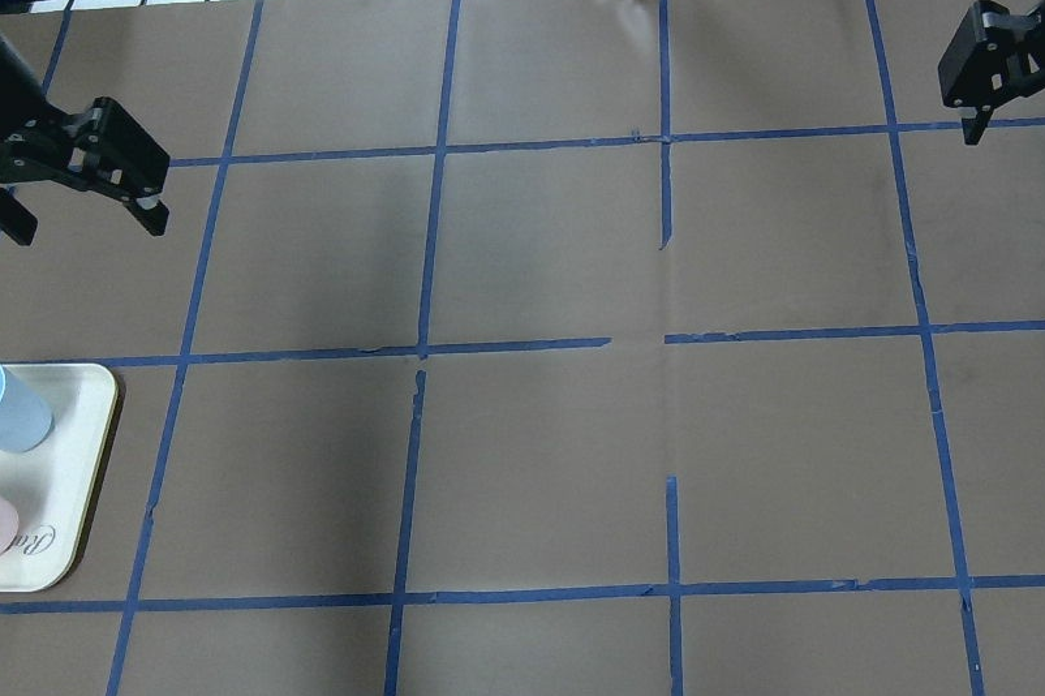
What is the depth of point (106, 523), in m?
0.837
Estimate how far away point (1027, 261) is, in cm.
90.0
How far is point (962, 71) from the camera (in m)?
0.501
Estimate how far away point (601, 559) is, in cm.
80.0
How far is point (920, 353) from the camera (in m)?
0.864
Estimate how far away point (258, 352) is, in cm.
90.3
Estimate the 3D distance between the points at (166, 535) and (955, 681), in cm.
70.4
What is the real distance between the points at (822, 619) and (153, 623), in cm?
58.2
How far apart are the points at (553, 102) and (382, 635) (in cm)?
58.0
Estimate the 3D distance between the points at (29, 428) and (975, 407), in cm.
88.3
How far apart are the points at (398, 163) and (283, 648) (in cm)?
50.6
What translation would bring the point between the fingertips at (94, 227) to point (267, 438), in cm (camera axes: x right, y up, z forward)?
0.9, -16.5, 25.5
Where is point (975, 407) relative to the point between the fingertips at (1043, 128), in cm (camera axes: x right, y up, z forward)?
5.2, -19.1, 26.5
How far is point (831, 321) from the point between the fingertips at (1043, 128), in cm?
33.7
